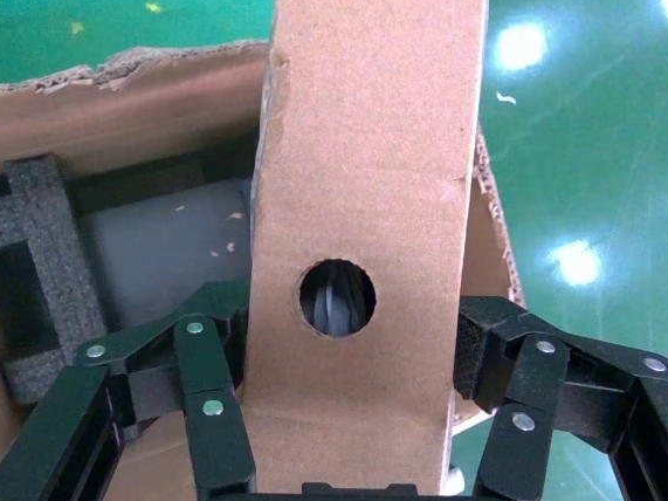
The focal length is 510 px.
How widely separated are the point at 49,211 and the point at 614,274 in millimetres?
703

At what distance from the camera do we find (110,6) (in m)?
0.500

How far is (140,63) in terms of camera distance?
302mm

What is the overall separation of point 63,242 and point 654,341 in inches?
30.37

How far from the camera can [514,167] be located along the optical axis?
0.668 metres

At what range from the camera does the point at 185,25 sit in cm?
52.5

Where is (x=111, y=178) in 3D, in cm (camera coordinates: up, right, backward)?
(7.4, -23.0, -51.5)

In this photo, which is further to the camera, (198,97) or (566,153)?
(566,153)

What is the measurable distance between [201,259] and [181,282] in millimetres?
33

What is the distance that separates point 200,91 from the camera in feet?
1.225

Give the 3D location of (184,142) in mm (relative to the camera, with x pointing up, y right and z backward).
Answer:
(105, -146, -488)

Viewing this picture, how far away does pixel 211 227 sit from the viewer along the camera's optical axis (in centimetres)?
55.2

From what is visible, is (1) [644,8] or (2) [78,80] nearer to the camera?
(2) [78,80]

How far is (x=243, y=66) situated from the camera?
0.354 m

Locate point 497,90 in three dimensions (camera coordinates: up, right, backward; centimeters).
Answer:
(20.2, 20.6, -65.7)

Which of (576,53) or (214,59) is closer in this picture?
(214,59)

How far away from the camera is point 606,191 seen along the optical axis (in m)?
0.720

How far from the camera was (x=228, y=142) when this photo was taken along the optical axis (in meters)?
0.533

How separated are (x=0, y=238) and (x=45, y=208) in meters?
0.040

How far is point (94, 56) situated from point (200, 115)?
0.166 m

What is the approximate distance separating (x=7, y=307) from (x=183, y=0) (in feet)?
1.153
